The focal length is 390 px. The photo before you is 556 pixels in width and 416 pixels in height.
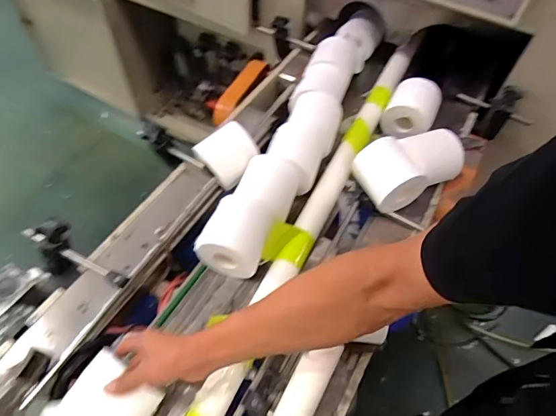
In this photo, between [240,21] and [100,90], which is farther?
[100,90]

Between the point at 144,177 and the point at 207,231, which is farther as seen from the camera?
the point at 144,177

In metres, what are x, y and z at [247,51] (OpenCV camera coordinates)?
(-0.108, -0.555, 1.388)

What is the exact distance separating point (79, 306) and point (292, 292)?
0.401 m

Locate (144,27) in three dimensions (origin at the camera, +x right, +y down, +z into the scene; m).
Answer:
(-0.493, -0.663, 1.442)

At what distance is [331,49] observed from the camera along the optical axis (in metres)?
0.952

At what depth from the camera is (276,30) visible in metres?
1.019

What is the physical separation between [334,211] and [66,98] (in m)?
1.573

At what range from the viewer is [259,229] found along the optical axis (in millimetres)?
637

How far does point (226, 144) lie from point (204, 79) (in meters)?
0.885

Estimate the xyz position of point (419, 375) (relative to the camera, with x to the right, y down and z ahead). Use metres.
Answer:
(0.463, 0.549, 1.285)

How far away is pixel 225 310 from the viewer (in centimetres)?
65.4

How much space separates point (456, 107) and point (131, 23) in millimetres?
1151

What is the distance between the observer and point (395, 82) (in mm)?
1021

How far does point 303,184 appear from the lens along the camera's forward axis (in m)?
0.744

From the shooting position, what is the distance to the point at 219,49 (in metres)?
1.413

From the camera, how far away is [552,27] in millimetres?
811

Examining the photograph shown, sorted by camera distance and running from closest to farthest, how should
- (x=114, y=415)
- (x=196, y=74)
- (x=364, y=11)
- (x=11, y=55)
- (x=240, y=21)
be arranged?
(x=114, y=415)
(x=364, y=11)
(x=240, y=21)
(x=196, y=74)
(x=11, y=55)

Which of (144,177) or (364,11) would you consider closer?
(364,11)

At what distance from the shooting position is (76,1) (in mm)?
1367

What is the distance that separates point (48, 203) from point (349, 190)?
1.348 meters

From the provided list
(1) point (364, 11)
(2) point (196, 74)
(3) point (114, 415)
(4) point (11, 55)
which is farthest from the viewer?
(4) point (11, 55)

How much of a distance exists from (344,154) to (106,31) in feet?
3.713
